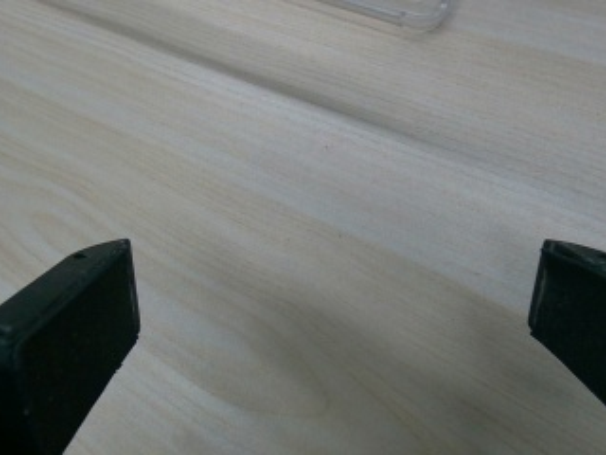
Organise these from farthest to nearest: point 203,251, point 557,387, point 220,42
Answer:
point 220,42
point 203,251
point 557,387

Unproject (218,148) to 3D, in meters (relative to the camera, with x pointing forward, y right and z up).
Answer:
(0.147, -0.030, 0.028)

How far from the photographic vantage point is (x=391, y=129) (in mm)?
136

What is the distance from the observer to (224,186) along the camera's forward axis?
0.467 feet

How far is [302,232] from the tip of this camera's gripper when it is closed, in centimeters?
2.2

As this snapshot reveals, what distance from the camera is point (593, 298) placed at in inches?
2.87

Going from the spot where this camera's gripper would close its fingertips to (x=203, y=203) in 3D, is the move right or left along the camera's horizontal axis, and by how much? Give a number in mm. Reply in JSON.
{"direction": "left", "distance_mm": 41}

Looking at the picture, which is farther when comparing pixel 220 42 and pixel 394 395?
pixel 220 42

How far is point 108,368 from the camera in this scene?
8.0cm

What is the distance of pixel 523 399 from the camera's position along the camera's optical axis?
109 millimetres

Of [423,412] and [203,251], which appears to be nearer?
[423,412]

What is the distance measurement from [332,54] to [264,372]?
111mm

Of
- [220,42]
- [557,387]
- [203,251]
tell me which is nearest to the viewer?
[557,387]

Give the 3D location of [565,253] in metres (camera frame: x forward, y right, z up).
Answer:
(0.080, 0.050, -0.005)

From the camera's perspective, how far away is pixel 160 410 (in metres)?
0.126

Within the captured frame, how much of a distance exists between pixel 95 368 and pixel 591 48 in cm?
16.4

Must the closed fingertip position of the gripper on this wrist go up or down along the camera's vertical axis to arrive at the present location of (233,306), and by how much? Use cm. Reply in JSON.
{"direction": "down", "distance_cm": 1.8}

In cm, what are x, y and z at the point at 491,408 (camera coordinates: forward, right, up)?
(10.9, 5.0, -4.8)

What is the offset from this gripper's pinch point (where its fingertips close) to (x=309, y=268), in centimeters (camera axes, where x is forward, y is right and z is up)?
(1.6, -0.5, -0.6)

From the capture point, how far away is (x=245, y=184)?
0.141 meters

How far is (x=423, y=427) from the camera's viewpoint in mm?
111

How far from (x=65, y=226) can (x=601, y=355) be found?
16.2cm

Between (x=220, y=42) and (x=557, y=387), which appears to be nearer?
(x=557, y=387)

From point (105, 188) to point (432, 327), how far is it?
123 mm

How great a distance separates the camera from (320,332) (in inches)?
4.84

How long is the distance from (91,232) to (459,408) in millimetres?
133
